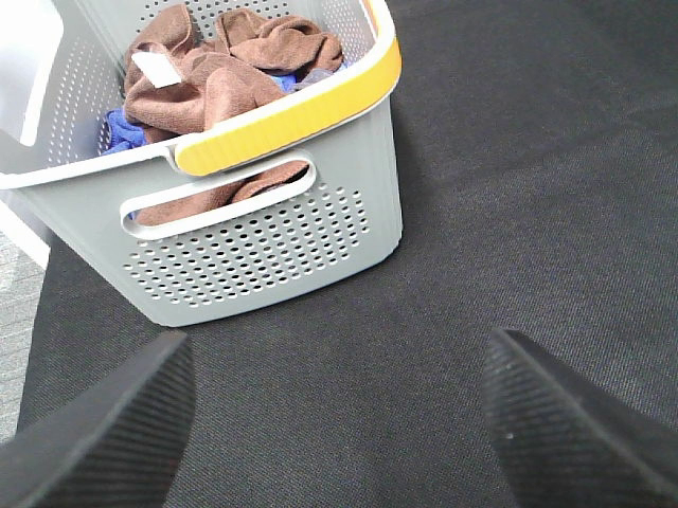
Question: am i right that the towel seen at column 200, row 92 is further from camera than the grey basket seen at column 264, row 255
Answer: Yes.

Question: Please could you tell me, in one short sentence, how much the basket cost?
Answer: I'm sorry, but I can't tell the basket's price from a photo.

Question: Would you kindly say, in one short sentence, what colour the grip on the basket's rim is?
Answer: The grip on the basket's rim is yellow.

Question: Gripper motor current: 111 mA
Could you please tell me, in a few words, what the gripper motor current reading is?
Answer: It is 111 mA.

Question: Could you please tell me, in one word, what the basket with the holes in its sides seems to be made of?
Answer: Plastic

